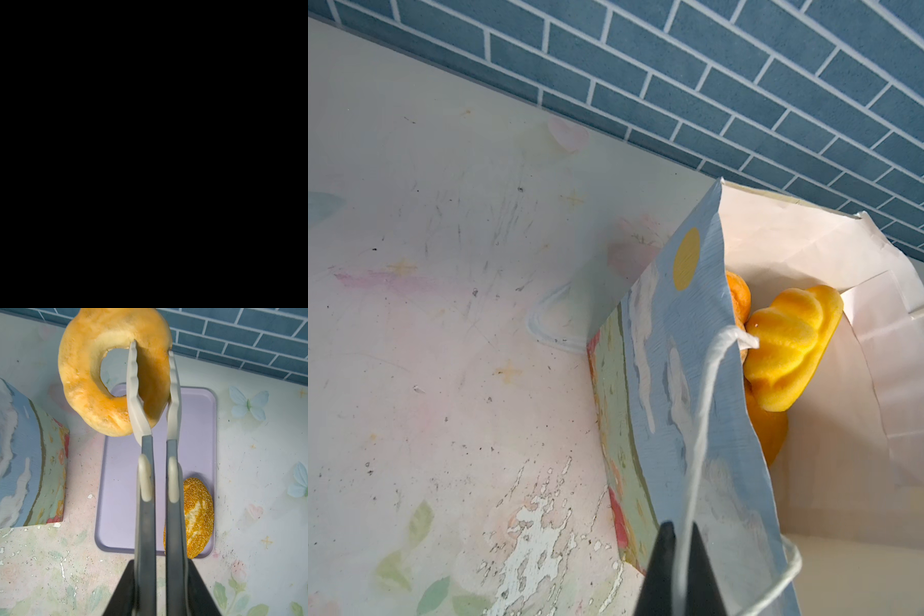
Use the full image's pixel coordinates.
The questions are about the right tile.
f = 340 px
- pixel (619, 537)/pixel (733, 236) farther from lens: pixel (619, 537)
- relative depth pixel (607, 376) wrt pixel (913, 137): -150 mm
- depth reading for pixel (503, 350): 375 mm
